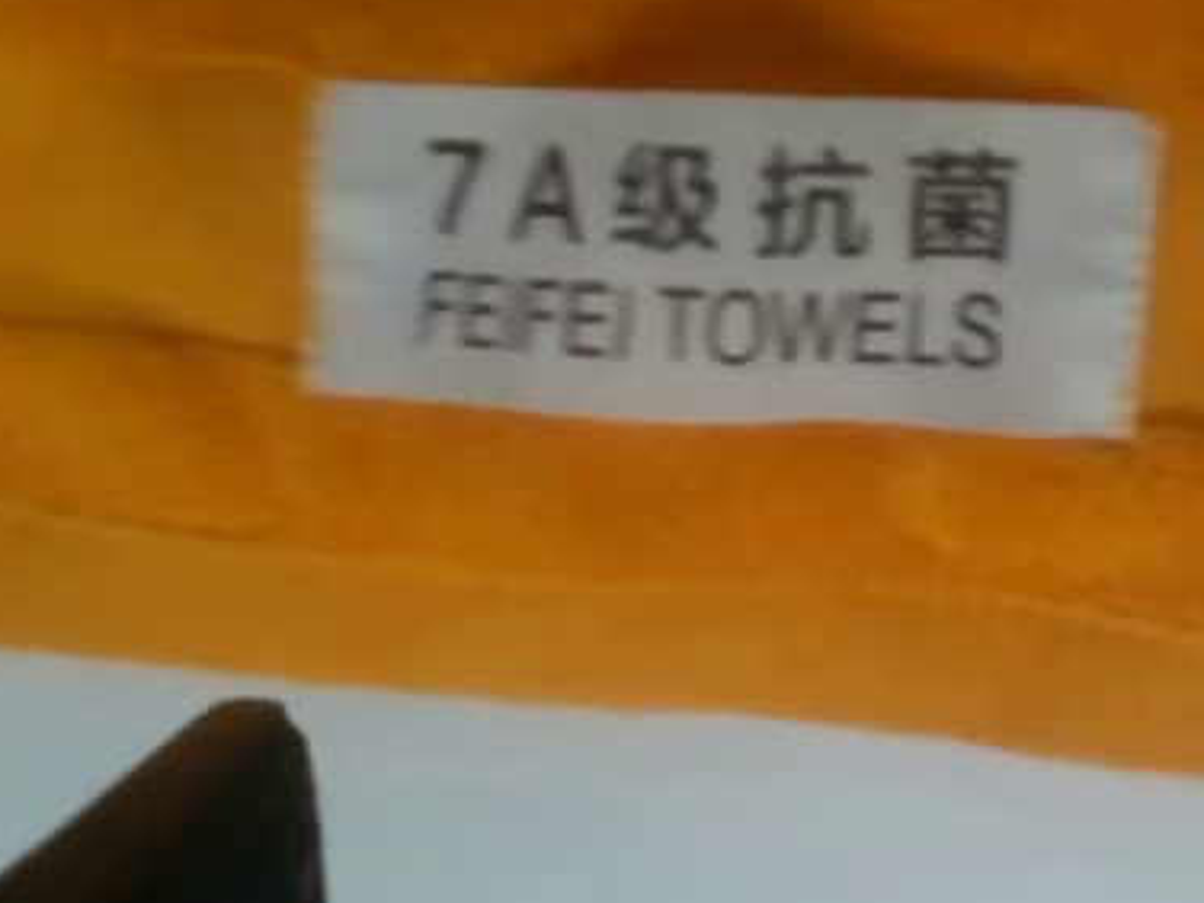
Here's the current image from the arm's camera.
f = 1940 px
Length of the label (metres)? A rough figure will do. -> 0.08 meters.
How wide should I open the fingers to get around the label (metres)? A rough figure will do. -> 0.03 meters.
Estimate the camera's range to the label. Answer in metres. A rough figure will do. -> 0.18 meters.
